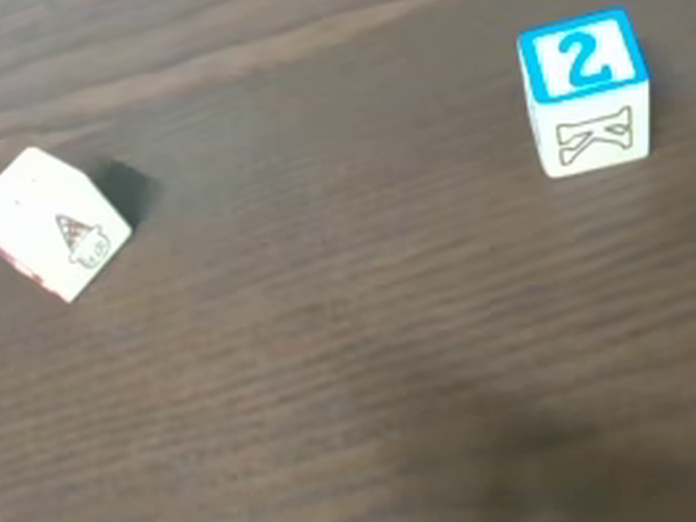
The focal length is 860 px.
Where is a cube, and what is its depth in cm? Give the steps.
Pixel: (583, 67)
Edge pixels: (571, 19), (605, 165)
Span in the image = √((605 − 571)² + (165 − 19)²) = 150 px
Physical span ≈ 4.0 cm
Depth = focal length × physical span ÷ span in the image = 860 × 4.0 ÷ 150 = 22.9 cm
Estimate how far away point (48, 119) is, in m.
0.311
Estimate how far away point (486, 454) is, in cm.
20.4
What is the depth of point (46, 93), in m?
0.320
